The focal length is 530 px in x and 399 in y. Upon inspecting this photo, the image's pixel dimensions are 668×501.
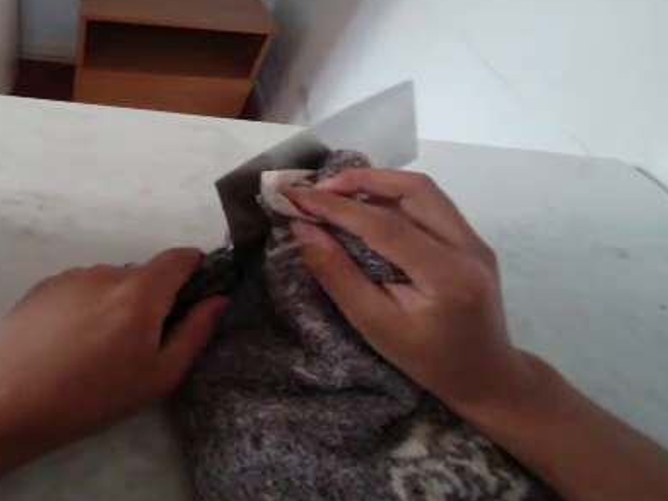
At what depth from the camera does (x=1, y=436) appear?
0.200 meters

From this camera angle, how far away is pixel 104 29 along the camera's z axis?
103.5 centimetres

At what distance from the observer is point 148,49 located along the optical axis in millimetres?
1108

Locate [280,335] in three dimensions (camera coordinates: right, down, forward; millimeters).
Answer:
(-28, 53, 294)

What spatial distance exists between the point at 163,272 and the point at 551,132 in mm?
598

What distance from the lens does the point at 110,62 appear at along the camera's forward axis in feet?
3.640

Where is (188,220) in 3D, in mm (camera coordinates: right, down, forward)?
(-94, -21, 362)

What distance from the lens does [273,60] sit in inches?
57.02

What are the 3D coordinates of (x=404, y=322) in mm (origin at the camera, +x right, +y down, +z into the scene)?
(26, 36, 264)

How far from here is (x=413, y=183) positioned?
258 millimetres

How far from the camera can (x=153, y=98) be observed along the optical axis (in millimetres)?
1255

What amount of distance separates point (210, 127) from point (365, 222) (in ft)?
0.774

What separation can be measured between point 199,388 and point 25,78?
1825 mm

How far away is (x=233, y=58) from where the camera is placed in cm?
120.5

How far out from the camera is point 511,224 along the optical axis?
1.553ft
